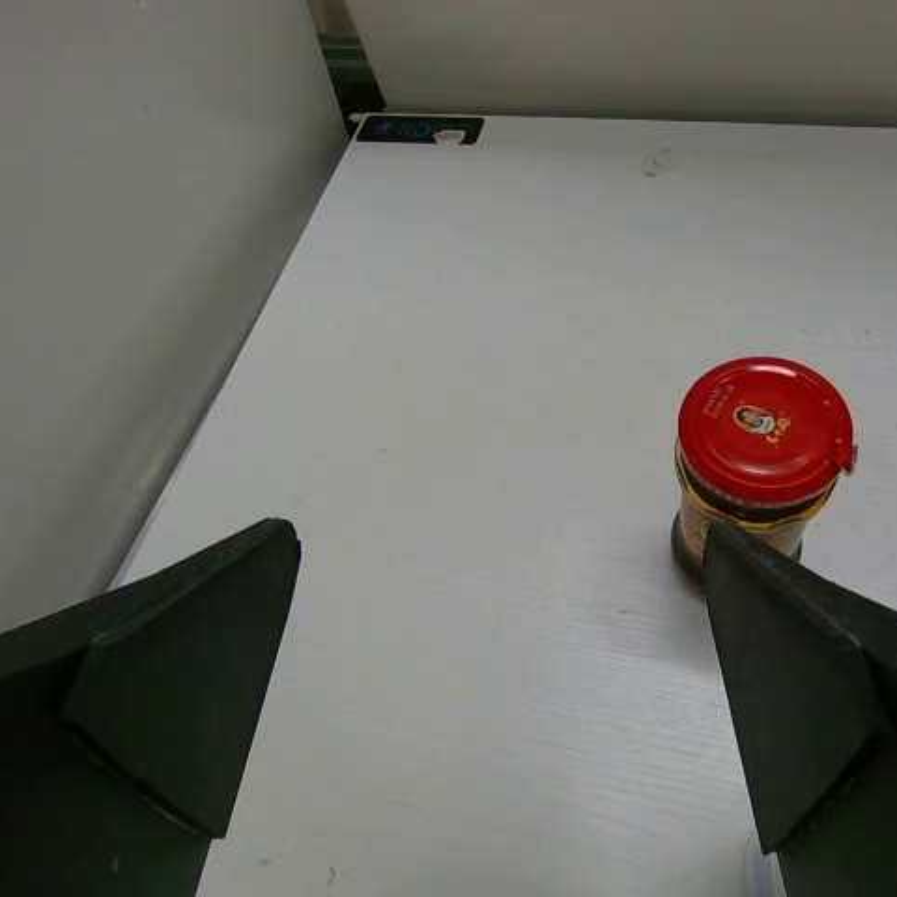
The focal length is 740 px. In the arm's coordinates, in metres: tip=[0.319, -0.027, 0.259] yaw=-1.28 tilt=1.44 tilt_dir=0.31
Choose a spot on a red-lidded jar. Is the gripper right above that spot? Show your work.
Red-lidded jar: at (767, 440)
Spot straight below the gripper: (570, 755)
Gap right in the image ≈ 0.086 m
Gap up in the image ≈ 0.089 m
Image right, in the arm's axes = (cos(yaw), sin(yaw)) = (cos(-1.28), sin(-1.28)) = (0.287, -0.958)
Image up, in the arm's axes = (-sin(yaw), cos(yaw)) = (0.958, 0.287)
Move = gap right * image right + gap up * image up = 0.086 * (0.287, -0.958) + 0.089 * (0.958, 0.287) = (0.110, -0.057) m
Goal = tip + move = (0.319, -0.027) + (0.110, -0.057) = (0.429, -0.084) m
Length of the move = sqrt(0.110^2 + (-0.057)^2) = 0.124 m
Lined up (within 0.02 m)? 0.124 >= 0.02, so no
